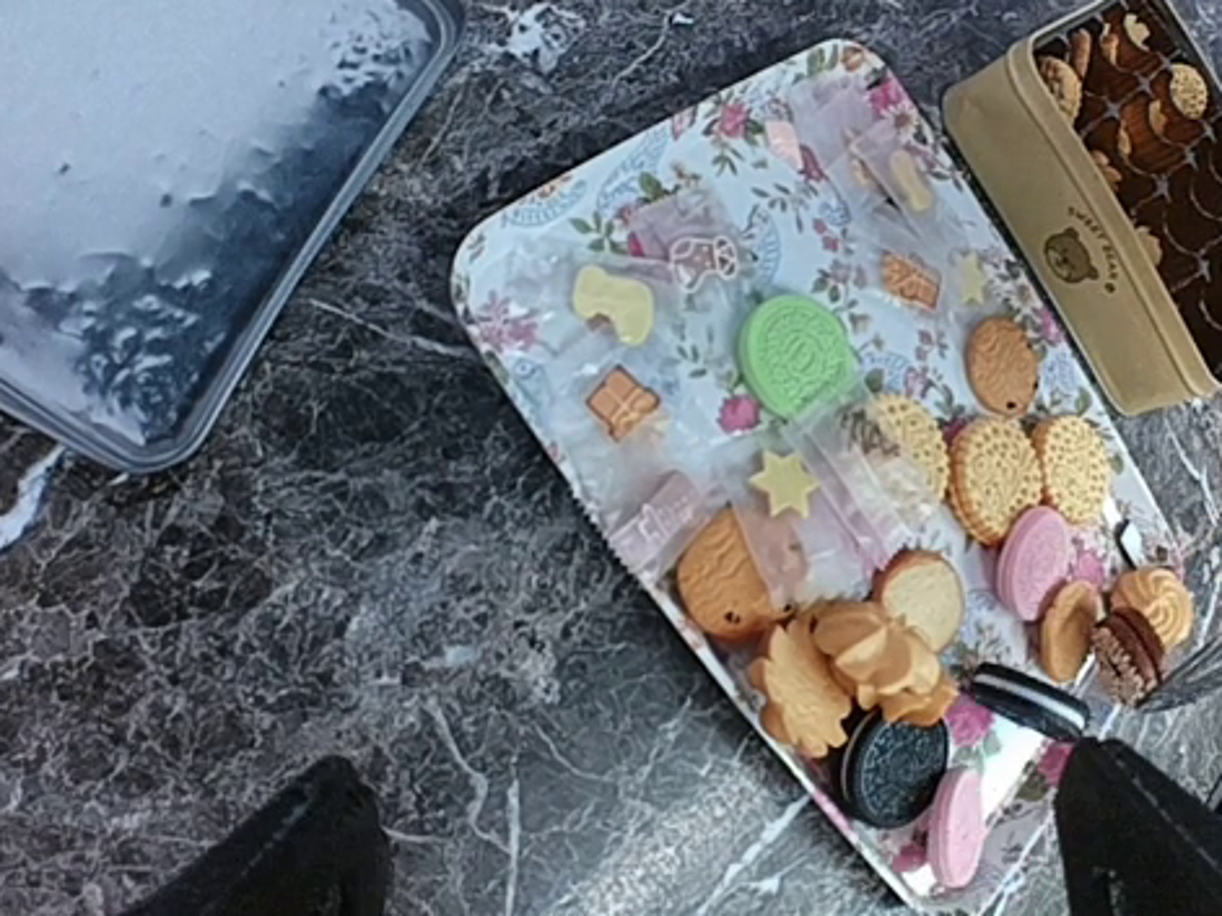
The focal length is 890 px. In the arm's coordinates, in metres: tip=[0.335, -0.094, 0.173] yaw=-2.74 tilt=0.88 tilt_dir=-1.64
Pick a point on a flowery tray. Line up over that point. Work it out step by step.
Flowery tray: at (758, 149)
Going straight down, the gripper lands at: (443, 703)
Gap right in the picture ≈ 0.101 m
Gap up in the picture ≈ 0.192 m
Picture right, in the arm's axes = (cos(yaw), sin(yaw)) = (cos(-2.74), sin(-2.74)) = (-0.920, -0.391)
Picture up, in the arm's axes = (-sin(yaw), cos(yaw)) = (0.391, -0.920)
Move = gap right · picture right + gap up · picture up = 0.101 · (-0.920, -0.391) + 0.192 · (0.391, -0.920) = (-0.018, -0.216) m
Goal = tip + move = (0.335, -0.094) + (-0.018, -0.216) = (0.317, -0.310) m
Length of the move = √((-0.018)² + (-0.216)²) = 0.217 m
Lined up before the move (within 0.02 m)? 0.217 ≥ 0.02, so no
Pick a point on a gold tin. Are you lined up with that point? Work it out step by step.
Gold tin: at (1161, 330)
Going straight down, the gripper lands at: (443, 703)
Gap right in the picture ≈ 0.280 m
Gap up in the picture ≈ 0.137 m
Picture right, in the arm's axes = (cos(yaw), sin(yaw)) = (cos(-2.74), sin(-2.74)) = (-0.920, -0.391)
Picture up, in the arm's axes = (-sin(yaw), cos(yaw)) = (0.391, -0.920)
Move = gap right · picture right + gap up · picture up = 0.280 · (-0.920, -0.391) + 0.137 · (0.391, -0.920) = (-0.204, -0.236) m
Goal = tip + move = (0.335, -0.094) + (-0.204, -0.236) = (0.131, -0.330) m
Length of the move = √((-0.204)² + (-0.236)²) = 0.312 m
Lined up (within 0.02 m)? 0.312 ≥ 0.02, so no
